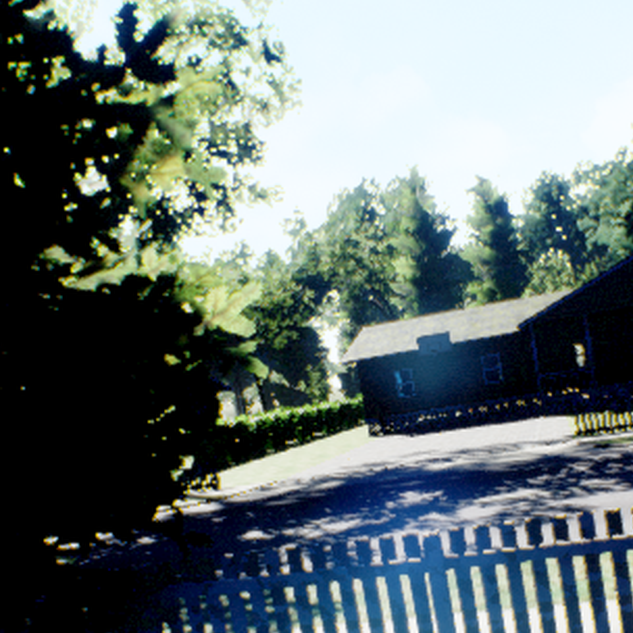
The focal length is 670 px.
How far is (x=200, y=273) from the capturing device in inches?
245

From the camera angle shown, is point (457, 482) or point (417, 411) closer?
point (457, 482)

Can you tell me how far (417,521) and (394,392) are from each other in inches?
1031

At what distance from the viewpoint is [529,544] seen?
15.0 ft

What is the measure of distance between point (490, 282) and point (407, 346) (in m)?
39.0

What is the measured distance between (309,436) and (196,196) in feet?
85.7

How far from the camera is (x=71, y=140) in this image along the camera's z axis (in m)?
5.92

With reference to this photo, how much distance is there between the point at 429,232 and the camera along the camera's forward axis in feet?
233

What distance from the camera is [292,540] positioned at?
12.0 metres

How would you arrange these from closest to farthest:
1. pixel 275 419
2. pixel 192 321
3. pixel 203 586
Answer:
pixel 203 586, pixel 192 321, pixel 275 419

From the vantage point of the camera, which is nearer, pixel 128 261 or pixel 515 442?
pixel 128 261

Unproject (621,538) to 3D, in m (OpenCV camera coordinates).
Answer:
(2.18, 1.57, 4.33)

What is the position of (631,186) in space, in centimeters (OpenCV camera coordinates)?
(2353, -960, 4915)

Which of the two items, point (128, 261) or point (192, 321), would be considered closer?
point (192, 321)

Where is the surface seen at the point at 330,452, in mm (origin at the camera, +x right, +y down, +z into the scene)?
(673, 6594, 31597)

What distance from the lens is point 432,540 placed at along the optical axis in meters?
4.74

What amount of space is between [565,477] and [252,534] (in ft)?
21.7

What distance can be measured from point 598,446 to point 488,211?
59891mm

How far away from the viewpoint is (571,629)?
174 inches

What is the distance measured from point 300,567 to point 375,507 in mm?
9045

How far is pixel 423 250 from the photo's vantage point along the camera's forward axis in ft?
229

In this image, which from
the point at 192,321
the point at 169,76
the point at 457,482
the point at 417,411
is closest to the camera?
the point at 169,76

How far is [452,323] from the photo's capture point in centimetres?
3902
